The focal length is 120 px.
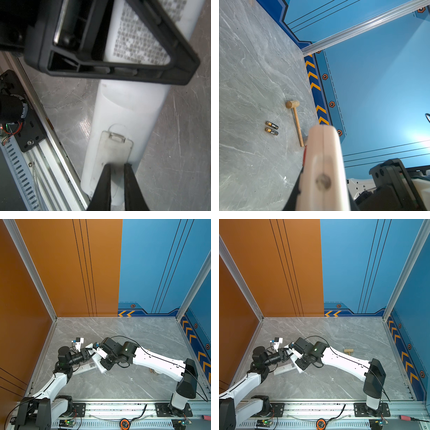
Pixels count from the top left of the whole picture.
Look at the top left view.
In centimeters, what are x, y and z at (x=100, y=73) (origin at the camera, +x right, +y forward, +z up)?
(-0.3, 6.9, 1.8)

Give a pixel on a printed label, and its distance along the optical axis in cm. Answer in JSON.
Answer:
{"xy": [137, 36], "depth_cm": 6.6}

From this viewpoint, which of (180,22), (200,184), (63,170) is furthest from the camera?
(63,170)

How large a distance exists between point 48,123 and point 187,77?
0.331 meters

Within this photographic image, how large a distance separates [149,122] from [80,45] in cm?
6.2

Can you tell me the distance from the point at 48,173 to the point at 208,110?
0.396 m

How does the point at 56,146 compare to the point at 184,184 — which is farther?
the point at 56,146

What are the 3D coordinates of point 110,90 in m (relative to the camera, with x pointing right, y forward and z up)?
(0.004, 0.082, 0.010)

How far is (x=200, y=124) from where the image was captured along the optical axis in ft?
0.764

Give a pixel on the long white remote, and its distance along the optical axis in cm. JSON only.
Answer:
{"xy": [130, 109], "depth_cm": 8.1}

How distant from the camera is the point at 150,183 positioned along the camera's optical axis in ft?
0.825

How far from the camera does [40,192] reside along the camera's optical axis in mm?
310

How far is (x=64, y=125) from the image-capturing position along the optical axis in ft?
1.009

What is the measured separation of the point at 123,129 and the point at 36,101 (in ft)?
1.018

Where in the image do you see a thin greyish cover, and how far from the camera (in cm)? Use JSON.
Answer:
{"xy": [113, 151], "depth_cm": 9.2}

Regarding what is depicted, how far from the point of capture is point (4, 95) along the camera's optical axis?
295 mm

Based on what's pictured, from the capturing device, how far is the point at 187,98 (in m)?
0.242

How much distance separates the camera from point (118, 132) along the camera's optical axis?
8.9 cm

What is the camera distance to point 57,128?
0.312 meters

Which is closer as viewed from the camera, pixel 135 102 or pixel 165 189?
pixel 135 102
